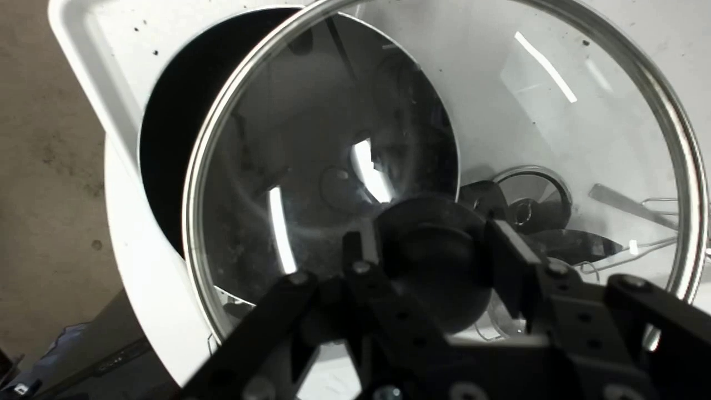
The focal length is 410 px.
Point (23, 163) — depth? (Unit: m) I'd estimate 1.276 meters.
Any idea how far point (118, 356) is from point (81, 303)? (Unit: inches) 28.2 inches or so.
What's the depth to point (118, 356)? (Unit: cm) Maybe 94.7 centimeters.
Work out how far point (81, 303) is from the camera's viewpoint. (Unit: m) Maybe 1.499 meters.
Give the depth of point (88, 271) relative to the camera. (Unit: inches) I'd estimate 56.9 inches.
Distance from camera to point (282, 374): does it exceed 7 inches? no
